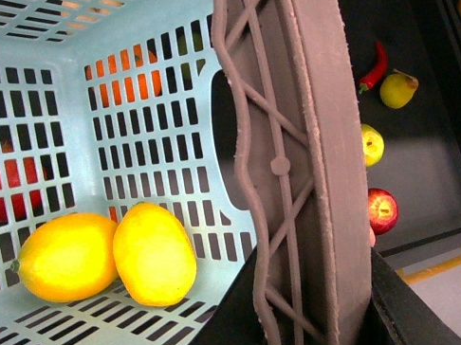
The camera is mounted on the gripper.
The lemon located at (156,261) — how long is it? Answer in a sentence.
End to end, the lemon located at (156,261) spans about 3.2 inches.
How about the lemon located at (156,261), does it exceed 1 inch across?
yes
Is the lemon located at (156,261) or is the red apple located at (383,210) the farther one from the camera? Answer in a sentence.
Ranking the lemon located at (156,261) and the red apple located at (383,210) by depth, the farther comes out as the red apple.
